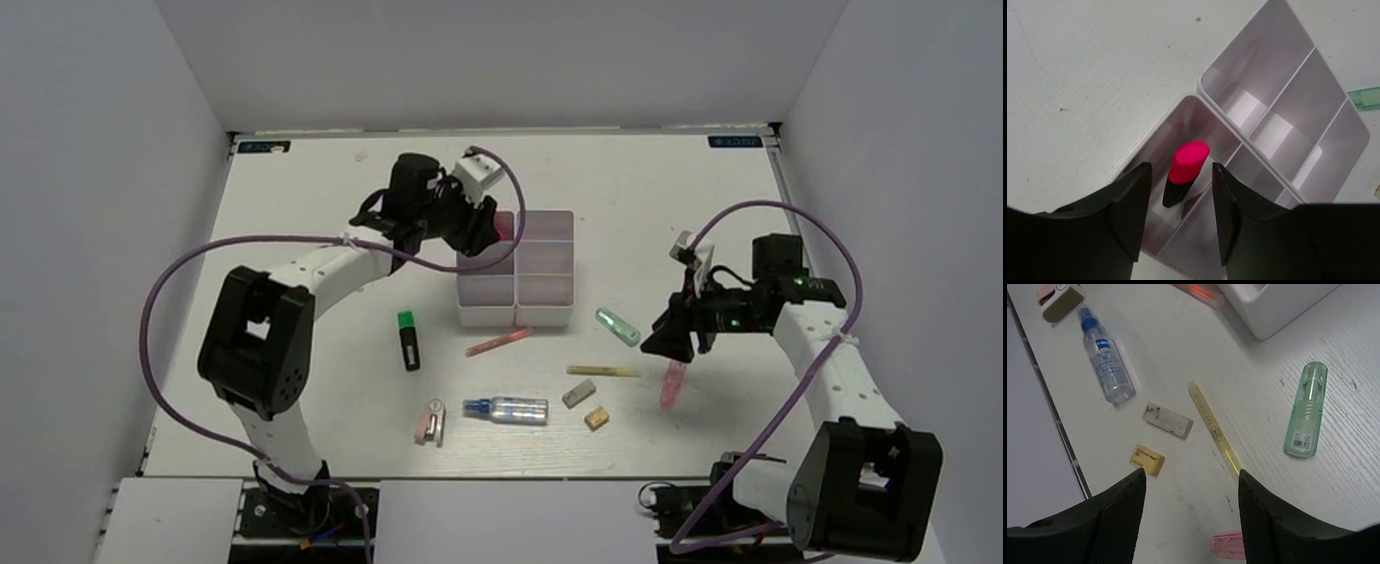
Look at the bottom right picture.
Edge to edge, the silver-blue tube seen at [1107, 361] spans 33 mm.
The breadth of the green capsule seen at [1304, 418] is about 25 mm.
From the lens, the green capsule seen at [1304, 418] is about 235 mm away.
